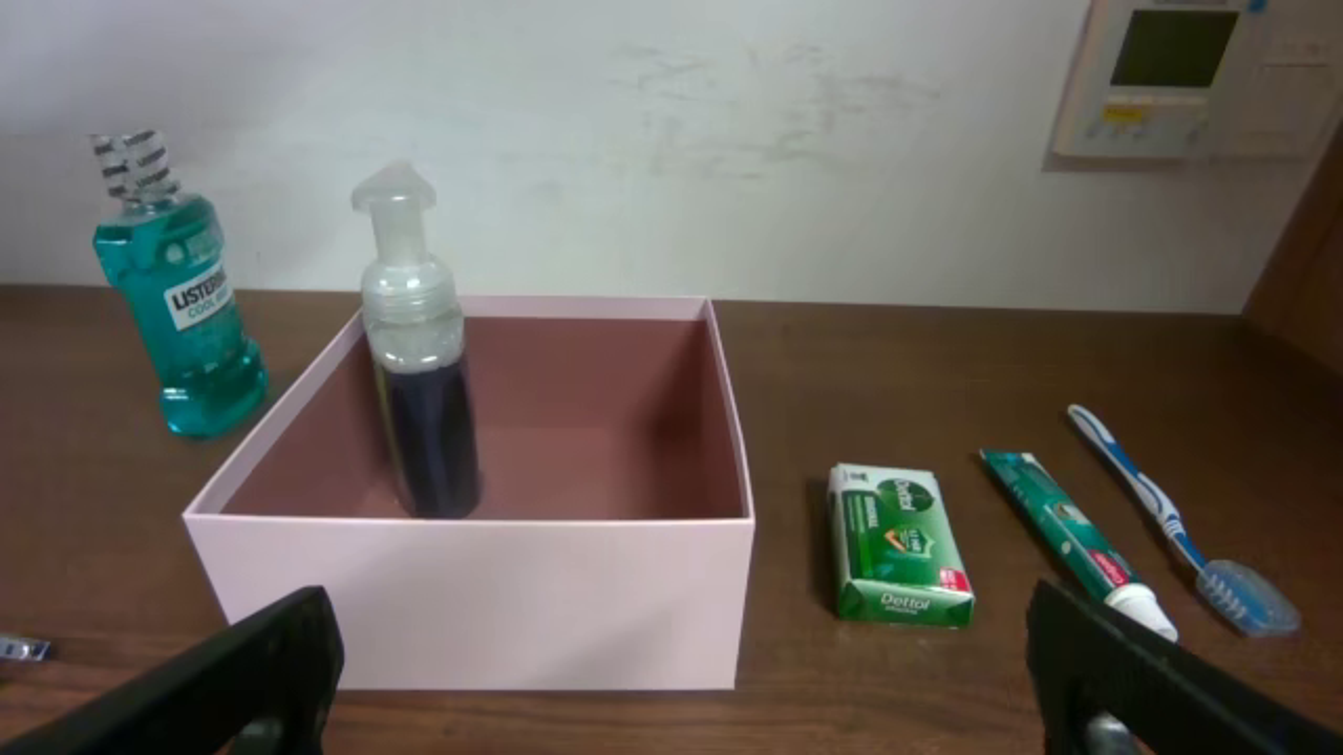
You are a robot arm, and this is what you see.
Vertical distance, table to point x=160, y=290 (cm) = 10
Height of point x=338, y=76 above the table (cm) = 18
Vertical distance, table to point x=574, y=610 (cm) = 5
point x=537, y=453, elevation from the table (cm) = 0
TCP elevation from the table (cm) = 17
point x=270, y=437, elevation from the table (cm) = 9
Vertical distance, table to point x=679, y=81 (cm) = 19
